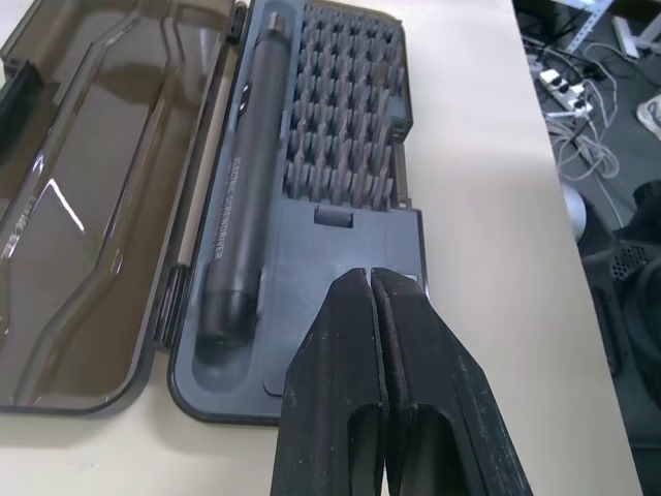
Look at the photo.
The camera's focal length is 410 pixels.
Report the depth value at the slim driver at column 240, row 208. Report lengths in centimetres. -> 13.7 cm
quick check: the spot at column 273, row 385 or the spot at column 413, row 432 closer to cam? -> the spot at column 413, row 432
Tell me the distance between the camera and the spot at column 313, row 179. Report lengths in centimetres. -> 15.8 cm
